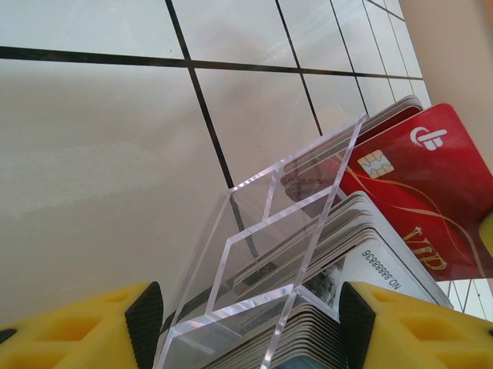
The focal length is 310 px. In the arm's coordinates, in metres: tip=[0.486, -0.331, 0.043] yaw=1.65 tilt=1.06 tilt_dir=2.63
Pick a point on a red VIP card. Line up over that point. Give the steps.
Red VIP card: at (421, 169)
Going straight down, the gripper lands at: (249, 297)
Offset right in the picture: about 0.039 m
Offset up in the picture: about 0.041 m
Picture right, in the arm's axes = (cos(yaw), sin(yaw)) = (cos(1.65), sin(1.65)) = (-0.079, 0.997)
Picture up, in the arm's axes = (-sin(yaw), cos(yaw)) = (-0.997, -0.079)
Move = offset right * picture right + offset up * picture up = 0.039 * (-0.079, 0.997) + 0.041 * (-0.997, -0.079) = (-0.044, 0.036) m
Target = tip + move = (0.486, -0.331) + (-0.044, 0.036) = (0.442, -0.295) m
Length of the move = sqrt((-0.044)^2 + 0.036^2) = 0.057 m
Lined up before the move (within 0.02 m)? 0.057 >= 0.02, so no
